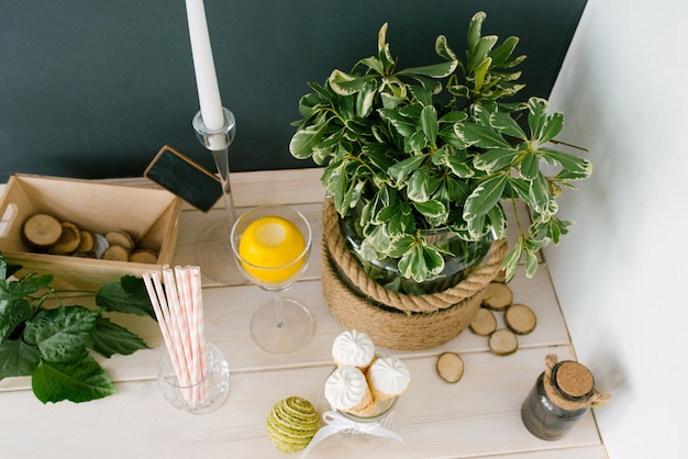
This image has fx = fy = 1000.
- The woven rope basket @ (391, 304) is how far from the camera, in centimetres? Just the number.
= 114.3
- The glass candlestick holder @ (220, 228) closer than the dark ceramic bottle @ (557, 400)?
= No.
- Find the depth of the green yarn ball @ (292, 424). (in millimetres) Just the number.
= 1139
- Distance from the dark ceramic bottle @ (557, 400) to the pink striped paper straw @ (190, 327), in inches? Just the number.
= 16.2
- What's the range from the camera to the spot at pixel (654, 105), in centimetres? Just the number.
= 104.3
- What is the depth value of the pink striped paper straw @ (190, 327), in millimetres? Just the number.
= 1082
